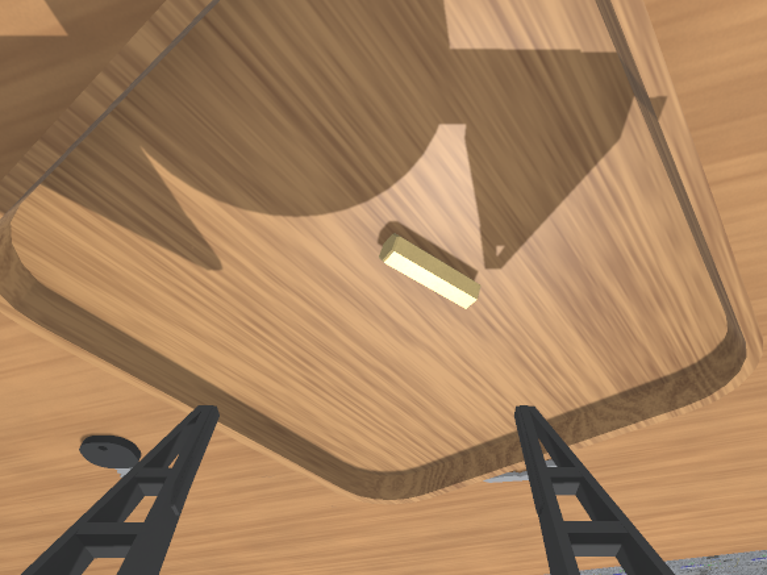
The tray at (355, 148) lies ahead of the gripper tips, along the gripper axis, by thirty-three millimetres.
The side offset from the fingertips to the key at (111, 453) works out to one hundred twenty-four millimetres left.
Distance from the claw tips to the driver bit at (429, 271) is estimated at forty-one millimetres.
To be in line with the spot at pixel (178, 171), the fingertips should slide forty-nine millimetres left.
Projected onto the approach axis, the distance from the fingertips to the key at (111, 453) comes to forty-six millimetres.
